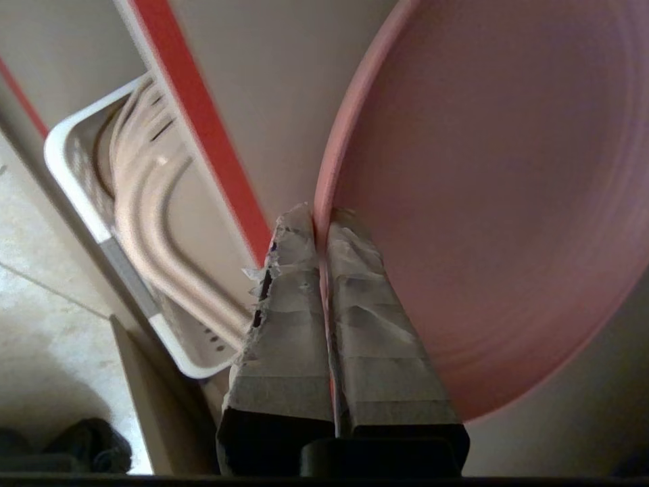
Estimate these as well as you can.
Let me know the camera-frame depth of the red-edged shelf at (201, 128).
12.5 centimeters

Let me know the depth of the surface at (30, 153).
42.1 centimeters

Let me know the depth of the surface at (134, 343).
51.2 centimeters

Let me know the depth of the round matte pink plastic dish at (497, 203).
20.2 centimeters

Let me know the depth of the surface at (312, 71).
13.4 centimeters

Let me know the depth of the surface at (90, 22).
43.3 centimeters

